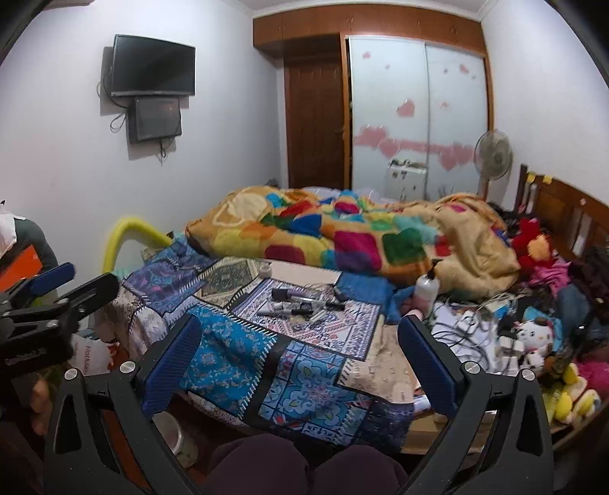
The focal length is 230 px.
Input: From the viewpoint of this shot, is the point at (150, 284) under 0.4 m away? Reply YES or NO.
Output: NO
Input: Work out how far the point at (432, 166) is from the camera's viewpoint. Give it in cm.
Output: The depth is 192.8 cm.
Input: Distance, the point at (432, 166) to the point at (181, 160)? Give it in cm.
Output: 223.5 cm
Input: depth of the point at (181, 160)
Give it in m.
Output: The camera is 1.493 m from the point at (181, 160).
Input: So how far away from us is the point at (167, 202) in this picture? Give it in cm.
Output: Depth: 144.8 cm.
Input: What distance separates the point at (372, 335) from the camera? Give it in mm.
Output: About 452 mm.
